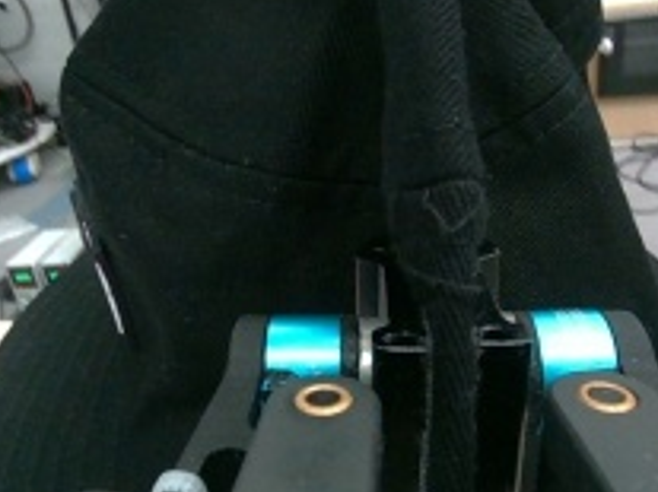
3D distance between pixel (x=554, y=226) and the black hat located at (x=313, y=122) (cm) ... 4.7
